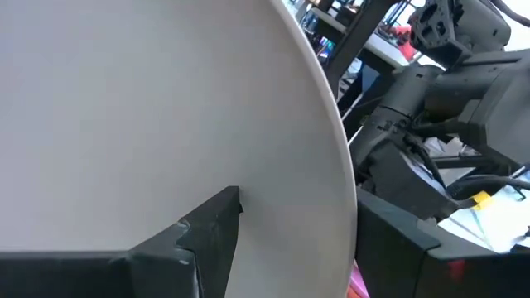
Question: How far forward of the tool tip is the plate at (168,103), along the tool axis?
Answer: approximately 0.9 centimeters

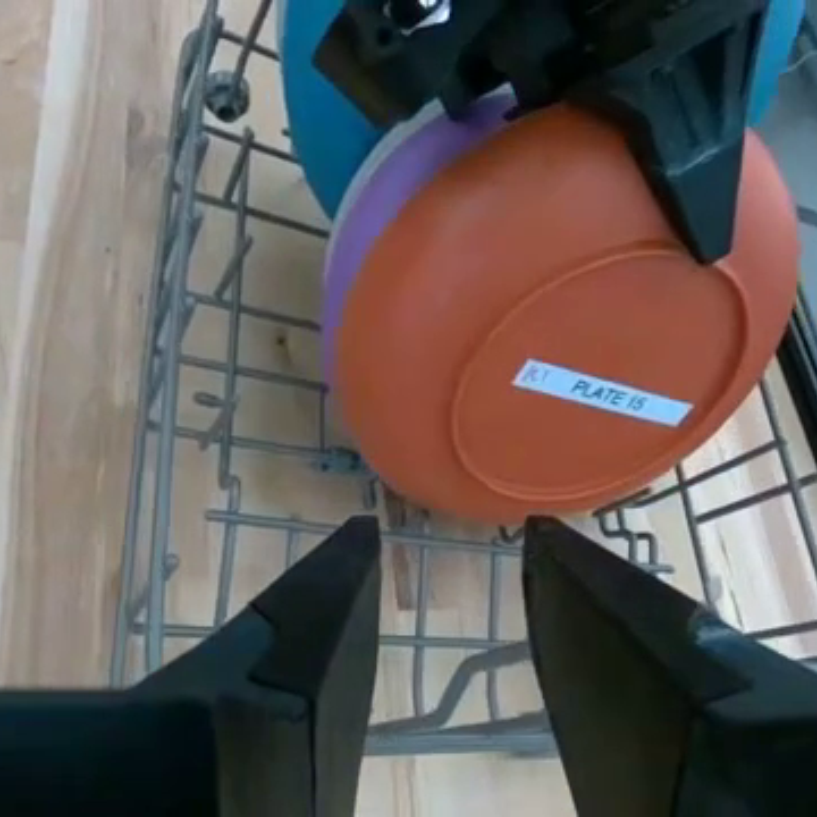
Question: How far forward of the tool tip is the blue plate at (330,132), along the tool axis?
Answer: approximately 25.8 centimeters

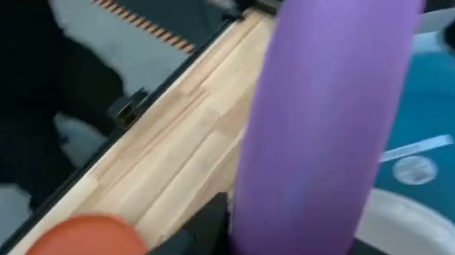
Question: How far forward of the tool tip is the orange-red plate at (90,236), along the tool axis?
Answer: approximately 26.5 centimeters

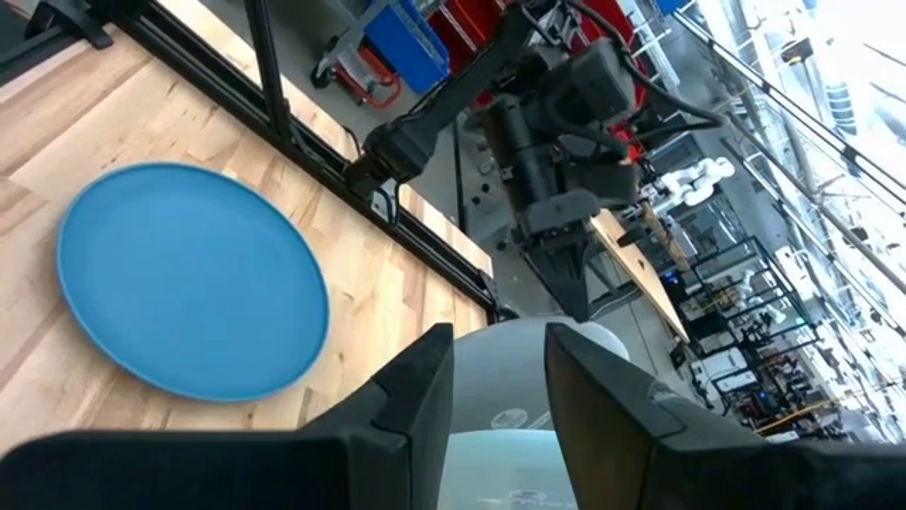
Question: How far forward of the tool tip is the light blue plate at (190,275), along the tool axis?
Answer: approximately 31.9 centimeters

